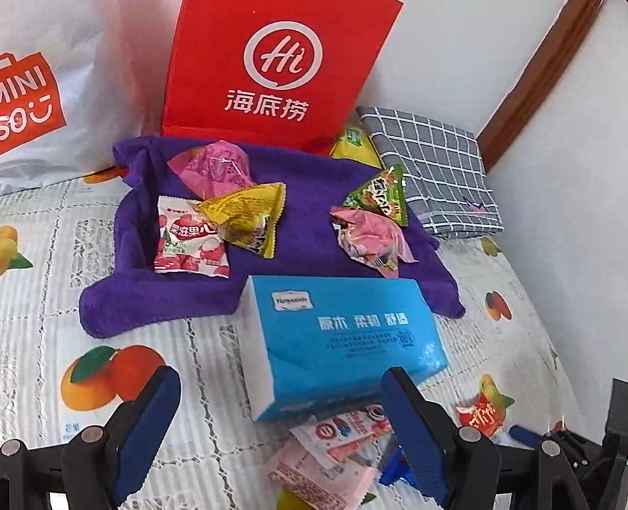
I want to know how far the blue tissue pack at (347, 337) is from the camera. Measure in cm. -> 20.0 cm
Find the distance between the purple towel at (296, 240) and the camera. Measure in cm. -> 32.6 cm
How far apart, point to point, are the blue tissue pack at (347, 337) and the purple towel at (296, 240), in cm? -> 14.9 cm
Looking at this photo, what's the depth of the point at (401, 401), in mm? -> 90 mm
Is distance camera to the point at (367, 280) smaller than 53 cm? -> yes
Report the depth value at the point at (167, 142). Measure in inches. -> 12.1 in
